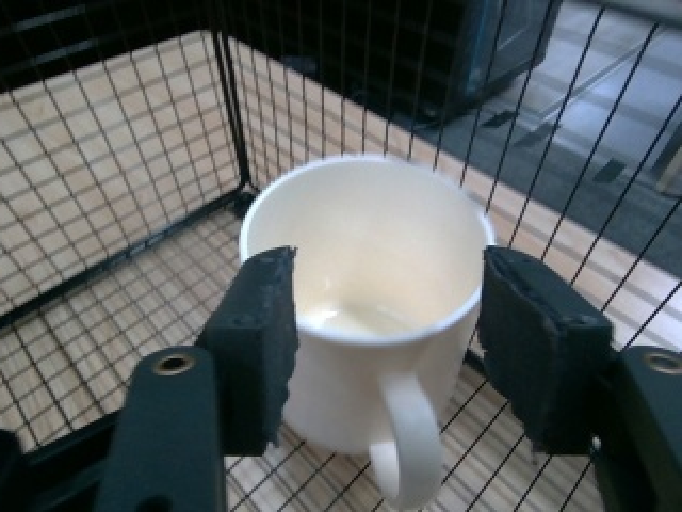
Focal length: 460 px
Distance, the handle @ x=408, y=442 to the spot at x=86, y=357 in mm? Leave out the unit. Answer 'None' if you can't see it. 177
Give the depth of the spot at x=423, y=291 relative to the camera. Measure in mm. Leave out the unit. 199
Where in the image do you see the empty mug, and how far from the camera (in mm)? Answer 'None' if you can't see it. x=369, y=244, 200 mm
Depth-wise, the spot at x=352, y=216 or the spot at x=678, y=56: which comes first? spot at x=352, y=216
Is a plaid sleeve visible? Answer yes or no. no
